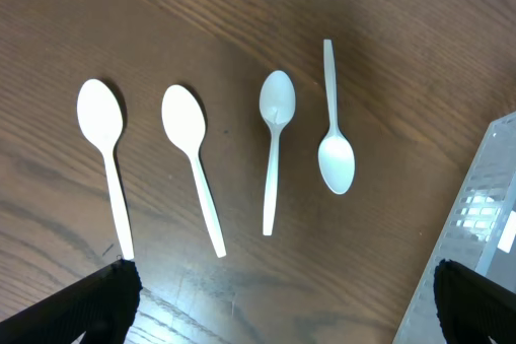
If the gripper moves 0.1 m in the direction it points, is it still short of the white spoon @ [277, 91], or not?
Yes
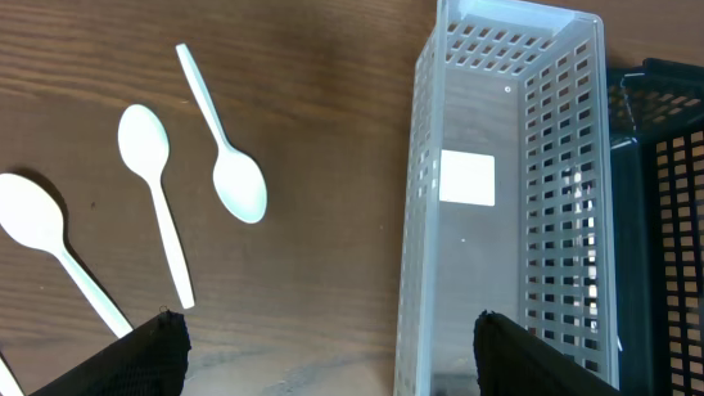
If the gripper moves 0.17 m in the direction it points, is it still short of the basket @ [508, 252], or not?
Yes
